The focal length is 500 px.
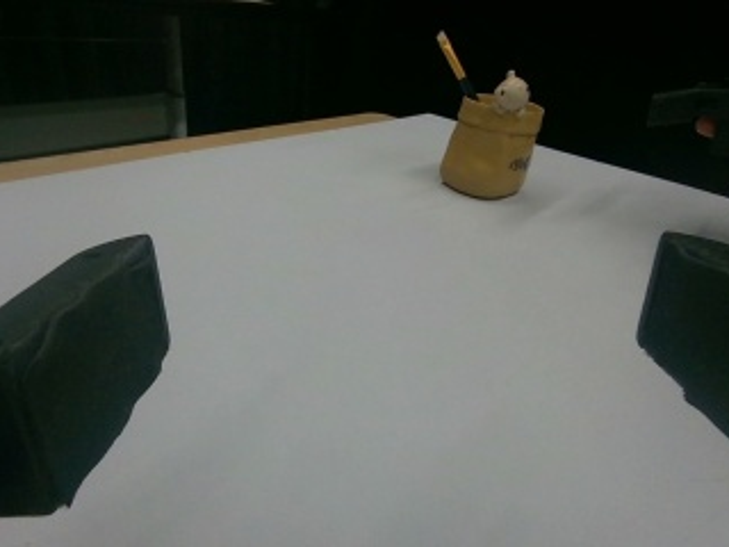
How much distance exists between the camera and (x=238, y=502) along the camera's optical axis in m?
0.16

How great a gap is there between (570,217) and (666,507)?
30.8 centimetres

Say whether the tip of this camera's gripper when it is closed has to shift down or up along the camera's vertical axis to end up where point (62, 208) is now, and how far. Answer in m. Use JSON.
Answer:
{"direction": "up", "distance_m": 0.039}

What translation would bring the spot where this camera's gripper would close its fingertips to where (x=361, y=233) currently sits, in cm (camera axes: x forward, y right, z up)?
(25.3, -0.8, 2.4)

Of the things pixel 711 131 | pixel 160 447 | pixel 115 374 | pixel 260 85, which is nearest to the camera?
pixel 115 374

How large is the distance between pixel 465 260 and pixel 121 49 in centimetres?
191.8

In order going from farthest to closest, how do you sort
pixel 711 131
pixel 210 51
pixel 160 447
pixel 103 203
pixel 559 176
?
pixel 210 51 → pixel 559 176 → pixel 711 131 → pixel 103 203 → pixel 160 447

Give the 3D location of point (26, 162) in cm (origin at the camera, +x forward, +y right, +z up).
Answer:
(42.8, -29.2, 9.6)

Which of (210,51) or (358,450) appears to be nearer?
(358,450)

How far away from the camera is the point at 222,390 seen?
20.6cm

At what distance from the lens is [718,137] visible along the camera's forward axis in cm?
38.9

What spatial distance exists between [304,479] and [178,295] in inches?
5.18

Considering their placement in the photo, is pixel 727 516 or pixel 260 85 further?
pixel 260 85

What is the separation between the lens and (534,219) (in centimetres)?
43.2

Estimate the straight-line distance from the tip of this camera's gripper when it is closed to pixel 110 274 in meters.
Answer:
0.06

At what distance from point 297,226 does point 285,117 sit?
2.09 meters

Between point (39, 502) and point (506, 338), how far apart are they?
0.777ft

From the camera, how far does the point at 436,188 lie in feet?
1.55

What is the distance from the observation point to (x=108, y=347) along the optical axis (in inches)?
2.81

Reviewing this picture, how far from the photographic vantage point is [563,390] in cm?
23.5

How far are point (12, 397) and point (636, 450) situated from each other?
224mm

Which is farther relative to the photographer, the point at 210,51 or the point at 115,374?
the point at 210,51

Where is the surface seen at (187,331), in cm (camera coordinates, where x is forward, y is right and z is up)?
(23.7, -8.4, -2.8)

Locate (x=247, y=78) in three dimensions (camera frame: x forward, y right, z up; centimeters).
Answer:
(208.9, -49.4, 82.3)

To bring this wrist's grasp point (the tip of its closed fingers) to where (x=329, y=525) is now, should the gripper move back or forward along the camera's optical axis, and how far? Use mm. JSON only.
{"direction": "forward", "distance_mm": 52}

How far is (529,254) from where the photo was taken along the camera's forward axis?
0.37 meters

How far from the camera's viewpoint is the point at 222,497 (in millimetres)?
164
